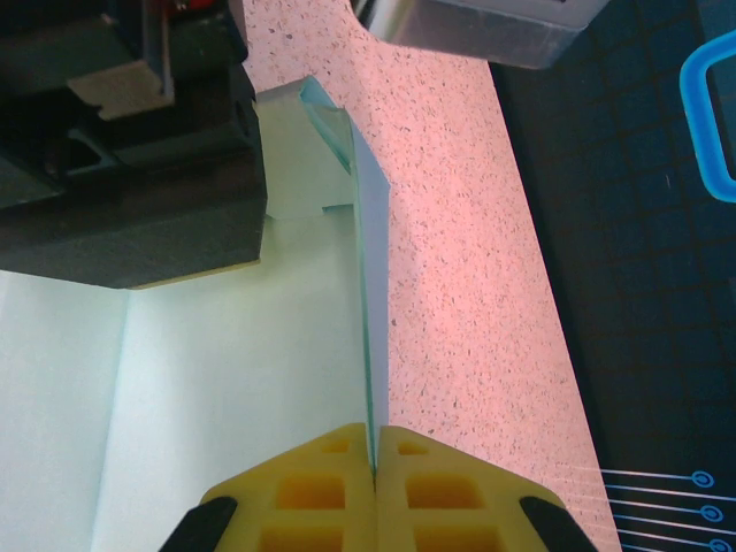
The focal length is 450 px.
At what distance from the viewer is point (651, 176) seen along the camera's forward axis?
0.404m

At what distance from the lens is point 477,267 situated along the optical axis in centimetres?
35.3

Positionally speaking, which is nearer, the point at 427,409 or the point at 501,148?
the point at 427,409

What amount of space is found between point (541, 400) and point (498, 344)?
8.5cm

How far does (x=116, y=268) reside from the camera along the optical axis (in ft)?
0.322

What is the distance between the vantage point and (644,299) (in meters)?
0.433

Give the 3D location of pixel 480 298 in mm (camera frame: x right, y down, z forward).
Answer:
(85, 14, 348)

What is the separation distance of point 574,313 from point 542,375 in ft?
0.352

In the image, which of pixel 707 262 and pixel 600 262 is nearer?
pixel 707 262

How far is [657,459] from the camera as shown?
1.513ft

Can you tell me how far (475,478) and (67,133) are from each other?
0.078m

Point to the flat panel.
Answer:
(230, 380)

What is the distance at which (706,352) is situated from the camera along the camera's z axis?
0.412 meters

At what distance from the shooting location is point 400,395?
262 mm

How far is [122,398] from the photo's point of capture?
0.513ft

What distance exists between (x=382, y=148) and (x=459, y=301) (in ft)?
0.396

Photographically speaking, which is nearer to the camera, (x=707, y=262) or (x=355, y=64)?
(x=355, y=64)

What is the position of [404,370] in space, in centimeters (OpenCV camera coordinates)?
(2.0, 5.3, 26.7)
